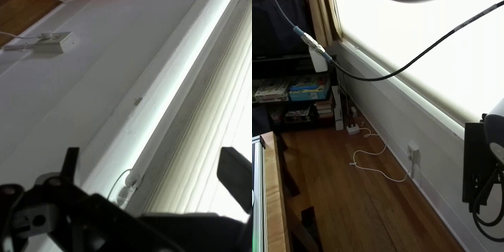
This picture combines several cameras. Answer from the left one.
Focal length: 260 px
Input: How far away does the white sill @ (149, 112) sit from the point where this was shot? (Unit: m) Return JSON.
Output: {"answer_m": 0.266}
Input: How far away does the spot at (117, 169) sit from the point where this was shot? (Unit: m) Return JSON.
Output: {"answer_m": 0.226}
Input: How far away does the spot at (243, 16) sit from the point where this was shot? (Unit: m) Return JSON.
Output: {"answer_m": 0.414}
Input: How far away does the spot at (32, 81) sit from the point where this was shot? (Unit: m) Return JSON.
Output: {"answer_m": 0.658}
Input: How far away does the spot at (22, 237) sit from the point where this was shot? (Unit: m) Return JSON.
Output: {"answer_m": 0.107}
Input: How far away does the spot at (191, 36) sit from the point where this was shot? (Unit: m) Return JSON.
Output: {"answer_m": 0.356}
